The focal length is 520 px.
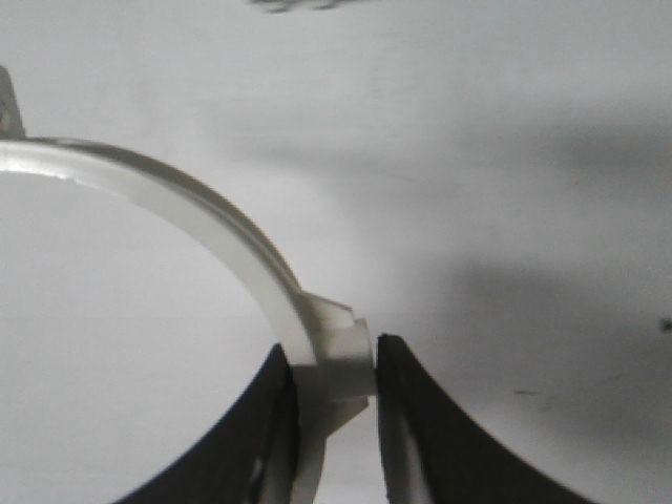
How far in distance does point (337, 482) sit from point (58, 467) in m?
0.129

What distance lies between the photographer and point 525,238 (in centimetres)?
19.3

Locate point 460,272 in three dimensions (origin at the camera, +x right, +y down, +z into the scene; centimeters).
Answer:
(4.9, 1.2, 19.9)

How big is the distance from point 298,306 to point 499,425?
13.7 centimetres

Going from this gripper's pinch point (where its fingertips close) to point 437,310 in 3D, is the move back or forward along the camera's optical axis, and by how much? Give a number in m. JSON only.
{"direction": "forward", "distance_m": 0.085}

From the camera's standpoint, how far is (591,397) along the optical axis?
0.196 meters

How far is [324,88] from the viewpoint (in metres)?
0.198

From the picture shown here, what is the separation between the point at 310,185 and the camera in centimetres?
20.4

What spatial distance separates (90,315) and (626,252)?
0.216m

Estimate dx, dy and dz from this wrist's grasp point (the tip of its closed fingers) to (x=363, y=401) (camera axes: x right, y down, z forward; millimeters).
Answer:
(2, -5, -31)

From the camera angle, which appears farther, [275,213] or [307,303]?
[275,213]

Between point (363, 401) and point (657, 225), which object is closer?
point (363, 401)

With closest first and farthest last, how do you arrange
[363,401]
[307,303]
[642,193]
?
1. [363,401]
2. [307,303]
3. [642,193]

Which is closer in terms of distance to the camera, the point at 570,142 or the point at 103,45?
the point at 570,142

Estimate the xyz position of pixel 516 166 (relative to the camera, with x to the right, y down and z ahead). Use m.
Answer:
(0.067, -0.027, 0.191)

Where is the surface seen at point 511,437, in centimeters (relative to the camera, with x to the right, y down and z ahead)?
(7.0, 7.7, 20.3)

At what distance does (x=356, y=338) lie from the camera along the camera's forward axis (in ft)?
0.351

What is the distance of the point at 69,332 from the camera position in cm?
22.8

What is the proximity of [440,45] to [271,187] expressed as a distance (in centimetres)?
8.3

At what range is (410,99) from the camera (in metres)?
0.194

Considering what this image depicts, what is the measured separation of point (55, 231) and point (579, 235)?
0.211m

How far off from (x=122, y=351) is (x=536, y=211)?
0.588 ft

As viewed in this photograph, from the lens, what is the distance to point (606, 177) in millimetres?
187

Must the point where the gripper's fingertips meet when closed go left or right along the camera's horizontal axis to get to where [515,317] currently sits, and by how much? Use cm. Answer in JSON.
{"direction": "right", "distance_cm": 6.6}

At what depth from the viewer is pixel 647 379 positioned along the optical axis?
0.192 metres

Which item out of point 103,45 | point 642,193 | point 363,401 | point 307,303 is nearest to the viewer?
point 363,401

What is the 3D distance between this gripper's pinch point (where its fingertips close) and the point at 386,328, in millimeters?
92
